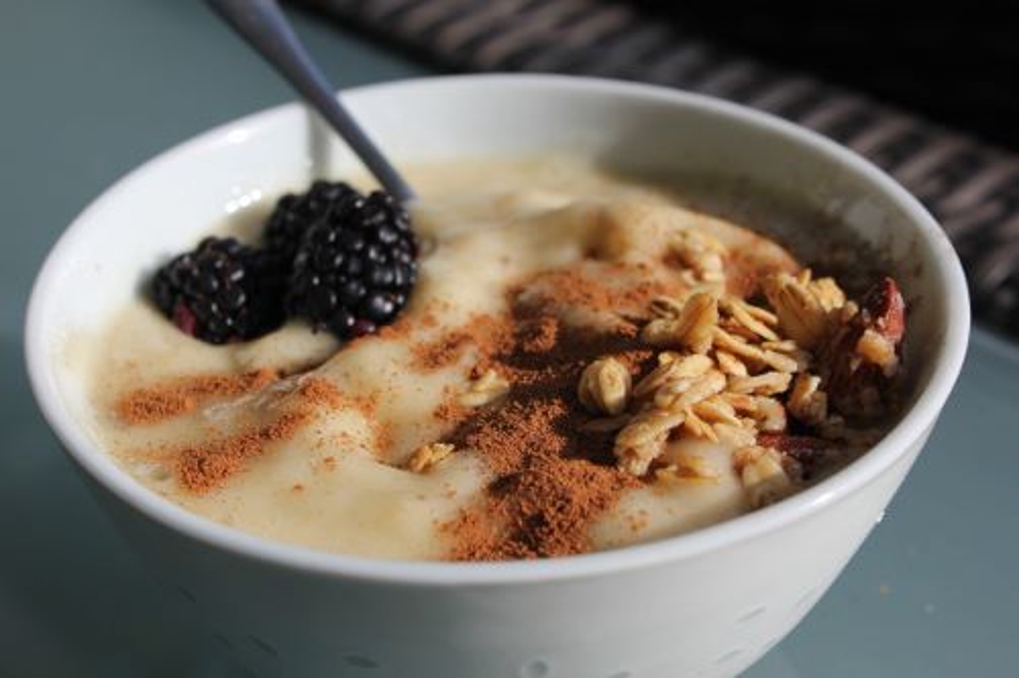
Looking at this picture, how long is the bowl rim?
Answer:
approximately 12.2 centimetres
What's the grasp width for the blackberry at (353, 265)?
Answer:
approximately 1.9 centimetres
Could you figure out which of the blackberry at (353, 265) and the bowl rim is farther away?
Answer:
the blackberry
